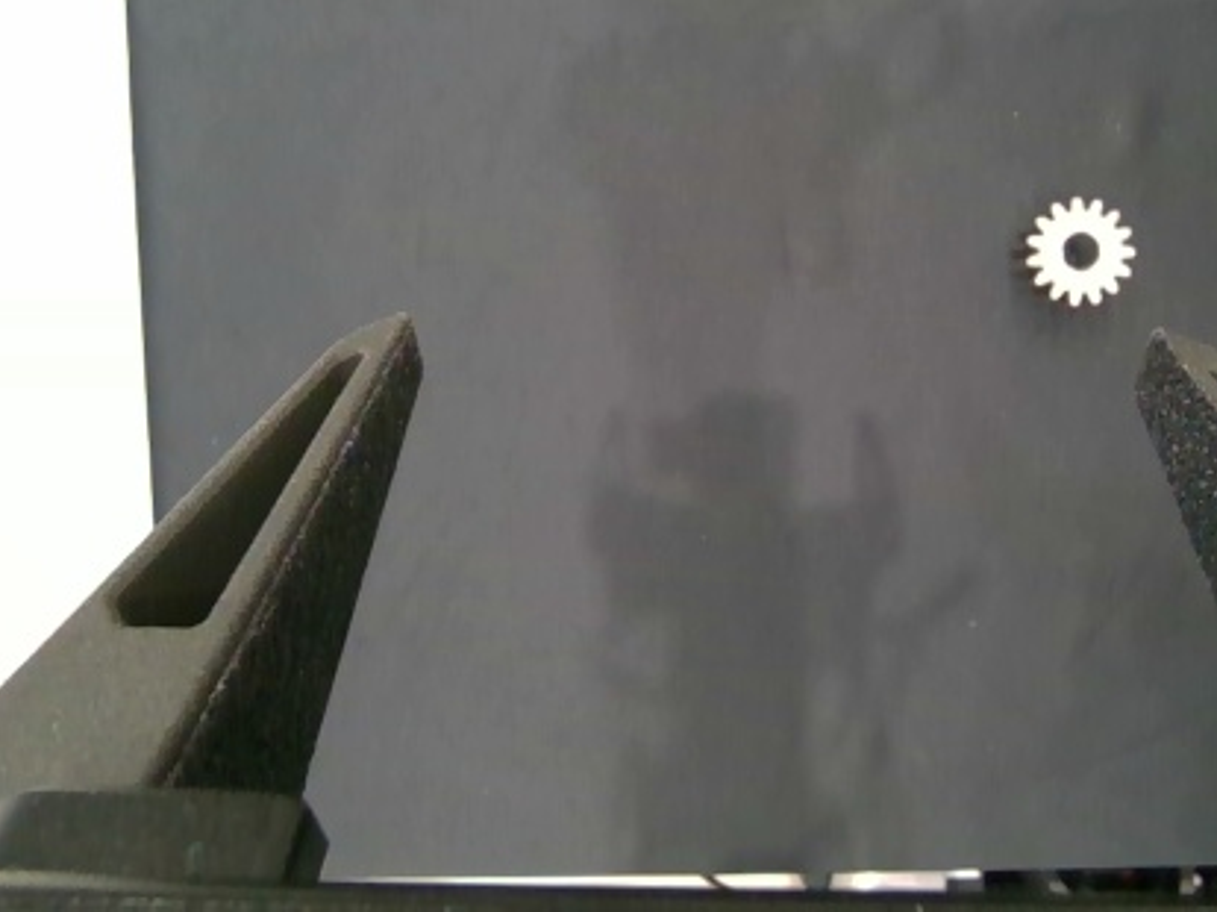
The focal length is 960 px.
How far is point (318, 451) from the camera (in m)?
0.095
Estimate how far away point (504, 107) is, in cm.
41.2
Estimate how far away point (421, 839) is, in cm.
41.8
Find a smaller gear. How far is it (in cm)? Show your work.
Pixel: (1083, 248)
Opposite edges: (1033, 251), (1136, 251)
Size in pixels = 1136 − 1033 = 103 px
Real size ≈ 4.0 cm
Distance from the camera = focal length × real size / size in pixels = 960 × 4.0 / 103 = 37.3 cm
